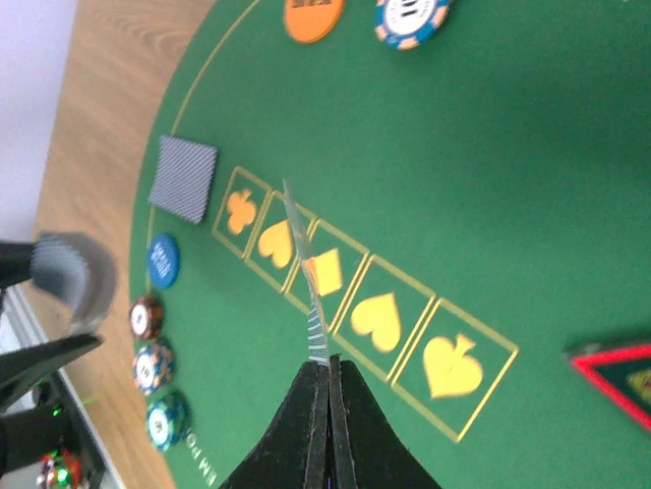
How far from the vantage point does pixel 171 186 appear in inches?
13.77

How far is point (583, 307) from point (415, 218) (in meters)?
0.085

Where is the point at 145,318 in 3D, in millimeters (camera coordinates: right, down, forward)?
(-160, 63, 349)

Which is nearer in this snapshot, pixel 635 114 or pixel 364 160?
pixel 635 114

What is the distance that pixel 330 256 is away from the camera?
24.3 cm

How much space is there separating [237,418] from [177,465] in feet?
0.324

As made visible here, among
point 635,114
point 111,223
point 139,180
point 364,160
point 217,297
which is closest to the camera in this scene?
point 635,114

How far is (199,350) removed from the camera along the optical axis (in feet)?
1.057

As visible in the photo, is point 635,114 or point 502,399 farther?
point 502,399

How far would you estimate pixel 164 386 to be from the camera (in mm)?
352

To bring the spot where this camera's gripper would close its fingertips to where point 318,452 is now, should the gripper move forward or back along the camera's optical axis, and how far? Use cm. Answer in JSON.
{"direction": "back", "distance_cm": 3.5}

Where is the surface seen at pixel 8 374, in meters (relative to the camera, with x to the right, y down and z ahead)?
(-0.159, 0.064, 0.196)

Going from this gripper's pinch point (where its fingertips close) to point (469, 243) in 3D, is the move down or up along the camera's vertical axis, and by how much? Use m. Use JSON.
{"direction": "up", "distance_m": 0.034}

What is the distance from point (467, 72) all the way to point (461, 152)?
0.039 m

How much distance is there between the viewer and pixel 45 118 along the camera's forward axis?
22.12 inches

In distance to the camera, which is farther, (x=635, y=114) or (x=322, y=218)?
(x=322, y=218)

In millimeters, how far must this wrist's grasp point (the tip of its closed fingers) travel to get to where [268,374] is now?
191

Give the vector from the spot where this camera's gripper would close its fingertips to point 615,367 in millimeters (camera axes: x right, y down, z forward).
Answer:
(108, 12, 52)

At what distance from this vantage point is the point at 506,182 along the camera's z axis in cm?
18.3

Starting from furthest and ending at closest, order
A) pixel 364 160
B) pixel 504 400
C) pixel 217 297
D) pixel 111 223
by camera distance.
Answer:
pixel 111 223
pixel 217 297
pixel 364 160
pixel 504 400

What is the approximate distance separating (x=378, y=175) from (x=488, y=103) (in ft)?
0.217

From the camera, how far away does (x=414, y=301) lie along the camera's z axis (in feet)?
0.686

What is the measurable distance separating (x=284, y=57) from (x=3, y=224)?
57.3 cm

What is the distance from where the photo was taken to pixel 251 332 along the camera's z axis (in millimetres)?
284

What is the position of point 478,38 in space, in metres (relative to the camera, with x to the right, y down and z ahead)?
(0.074, -0.101, 0.192)

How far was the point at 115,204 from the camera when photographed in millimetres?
423

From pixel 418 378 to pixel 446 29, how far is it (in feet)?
0.591
